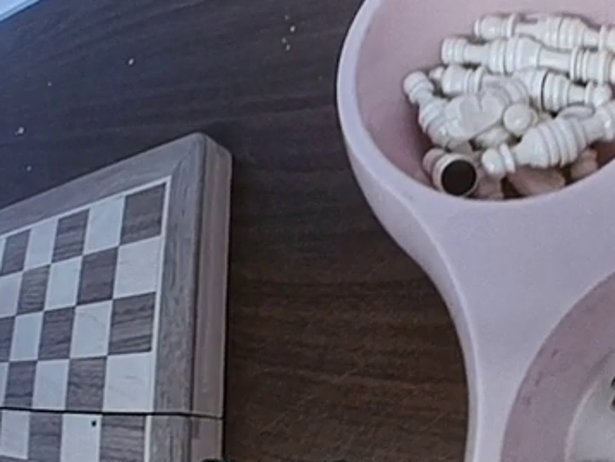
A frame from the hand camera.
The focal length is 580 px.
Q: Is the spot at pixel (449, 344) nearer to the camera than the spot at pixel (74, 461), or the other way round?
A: The spot at pixel (449, 344)
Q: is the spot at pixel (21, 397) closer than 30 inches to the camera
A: Yep
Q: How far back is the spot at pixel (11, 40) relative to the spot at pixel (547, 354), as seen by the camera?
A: Approximately 15.9 inches
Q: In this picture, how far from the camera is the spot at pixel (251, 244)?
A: Approximately 11.2 inches
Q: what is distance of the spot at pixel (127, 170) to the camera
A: Approximately 12.5 inches
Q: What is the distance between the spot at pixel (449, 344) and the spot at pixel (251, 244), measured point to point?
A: Approximately 4.4 inches
